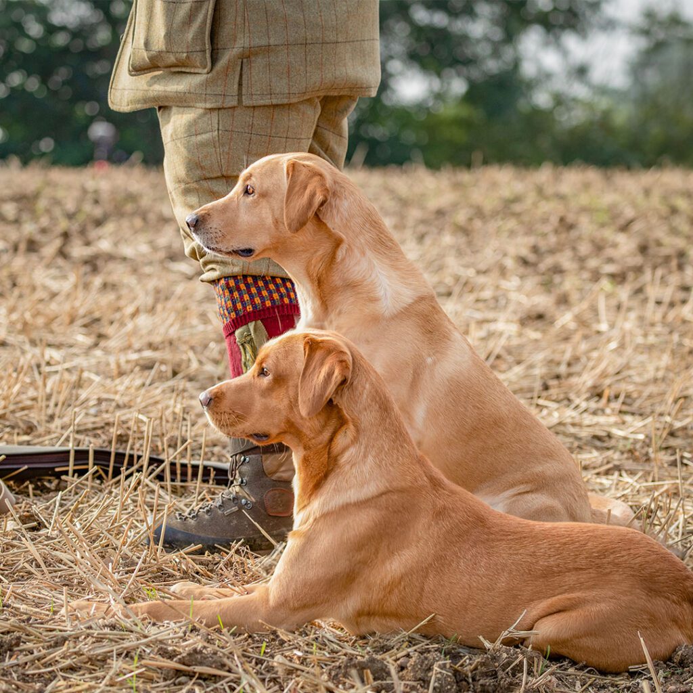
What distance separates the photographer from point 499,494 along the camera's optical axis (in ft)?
12.5

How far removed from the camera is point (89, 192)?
1129 cm

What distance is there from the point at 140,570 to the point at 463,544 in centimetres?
128

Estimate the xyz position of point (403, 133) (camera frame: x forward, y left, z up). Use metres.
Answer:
(26.47, -1.62, 6.03)

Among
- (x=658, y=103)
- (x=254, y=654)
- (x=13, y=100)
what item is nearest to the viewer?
(x=254, y=654)

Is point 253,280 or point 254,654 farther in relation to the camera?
point 253,280

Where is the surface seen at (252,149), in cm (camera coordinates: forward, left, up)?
(400, 40, 84)

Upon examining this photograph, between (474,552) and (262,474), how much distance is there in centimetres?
121

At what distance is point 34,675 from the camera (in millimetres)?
2691

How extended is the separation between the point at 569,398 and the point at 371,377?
10.7 ft

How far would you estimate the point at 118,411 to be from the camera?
5.21m

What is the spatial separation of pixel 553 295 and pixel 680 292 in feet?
3.81

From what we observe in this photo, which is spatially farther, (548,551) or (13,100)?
(13,100)

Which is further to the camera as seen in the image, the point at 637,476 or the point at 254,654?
the point at 637,476

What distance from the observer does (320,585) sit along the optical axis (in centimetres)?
300

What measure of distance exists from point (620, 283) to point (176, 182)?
18.6ft

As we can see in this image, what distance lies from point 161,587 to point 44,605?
0.40 meters

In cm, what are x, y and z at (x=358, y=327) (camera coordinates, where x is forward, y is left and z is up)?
(377, -5, 8)

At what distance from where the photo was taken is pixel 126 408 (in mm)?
5305

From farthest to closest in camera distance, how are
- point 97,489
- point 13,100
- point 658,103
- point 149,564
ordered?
point 658,103, point 13,100, point 97,489, point 149,564

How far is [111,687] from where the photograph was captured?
8.59 ft

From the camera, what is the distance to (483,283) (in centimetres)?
841

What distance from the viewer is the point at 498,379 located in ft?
13.2
